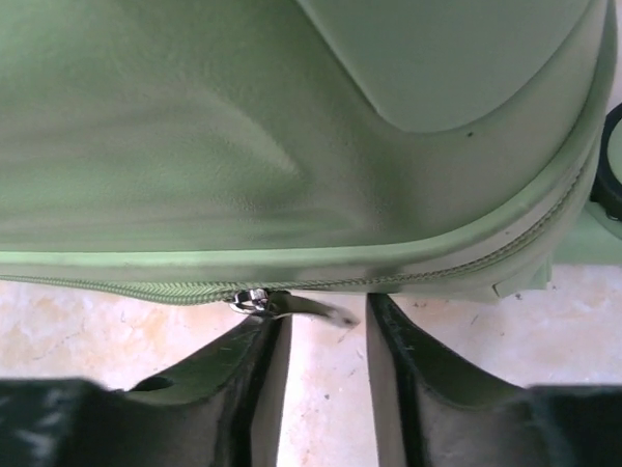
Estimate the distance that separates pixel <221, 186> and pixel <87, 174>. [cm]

2.4 cm

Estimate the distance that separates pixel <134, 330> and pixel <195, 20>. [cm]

28.5 cm

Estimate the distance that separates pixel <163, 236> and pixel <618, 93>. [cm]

21.0 cm

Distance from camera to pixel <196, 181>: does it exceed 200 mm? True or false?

false

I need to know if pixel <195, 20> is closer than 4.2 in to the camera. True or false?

true

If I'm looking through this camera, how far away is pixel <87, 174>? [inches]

3.1 in

